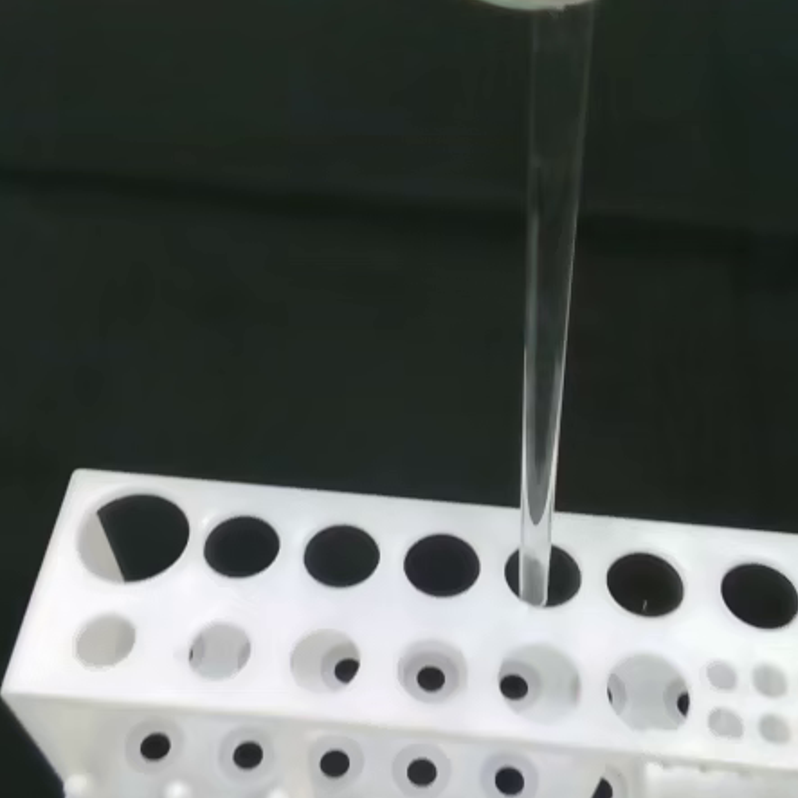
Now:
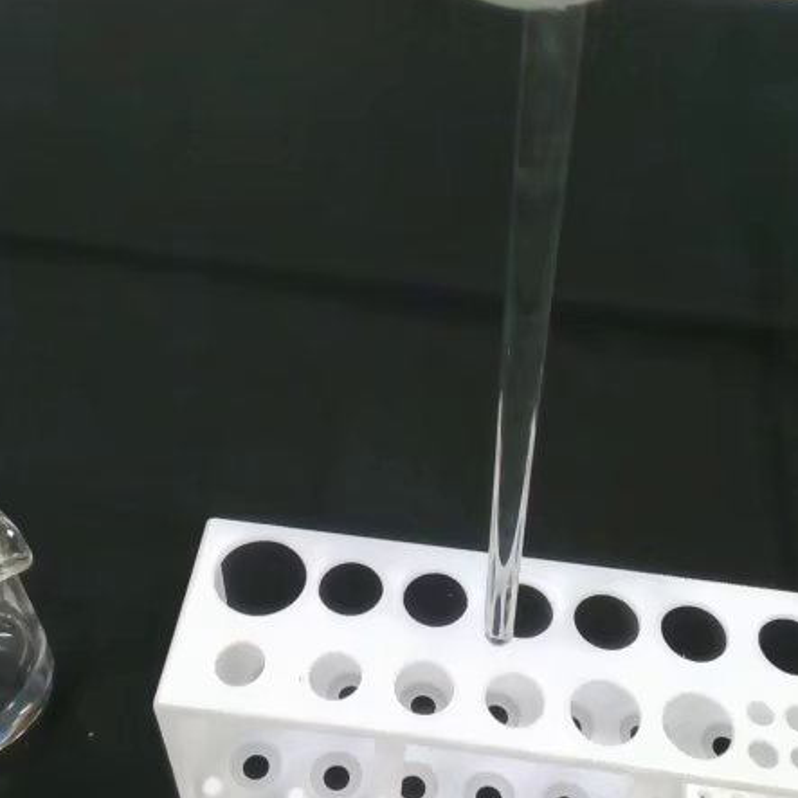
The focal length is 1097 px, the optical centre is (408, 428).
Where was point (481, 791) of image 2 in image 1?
[414, 764]
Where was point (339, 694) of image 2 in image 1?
[228, 671]
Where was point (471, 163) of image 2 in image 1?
[408, 53]
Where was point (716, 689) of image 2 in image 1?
[671, 648]
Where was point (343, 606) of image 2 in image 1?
[232, 567]
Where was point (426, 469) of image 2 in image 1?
[354, 400]
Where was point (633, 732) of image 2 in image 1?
[573, 703]
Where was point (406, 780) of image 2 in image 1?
[326, 757]
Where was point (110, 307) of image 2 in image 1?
out of view
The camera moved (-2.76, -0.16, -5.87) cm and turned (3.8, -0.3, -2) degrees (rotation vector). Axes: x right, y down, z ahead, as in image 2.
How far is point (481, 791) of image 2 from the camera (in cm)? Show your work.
Same point in image 1: (414, 764)
Lens distortion: small
Corrected for the turn = (414, 764) rotated by (-3.8, 0.3, 2) degrees = (407, 845)
Disparity in x = 407 − 481 = -74 px
Pixels from centre = 407 − 408 = -1 px
Depth = (focal length × move right − pixels from centre × move ahead) / disparity = (1097 × (-2.76) − (-1) × (-5.87)) / (-74) = (-3027.72 − 5.87) / (-74) = -3033.59 / (-74) = 41.0 cm
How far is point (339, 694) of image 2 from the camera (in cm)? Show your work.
Same point in image 1: (228, 671)
Lens distortion: small
Corrected for the turn = (228, 671) rotated by (-3.8, 0.3, 2) degrees = (221, 742)
Disparity in x = 221 − 339 = -118 px
Pixels from centre = 221 − 408 = -187 px
Depth = (focal length × move right − pixels from centre × move ahead) / disparity = (1097 × (-2.76) − (-187) × (-5.87)) / (-118) = (-3027.72 − 1097.69) / (-118) = -4125.41 / (-118) = 35.0 cm
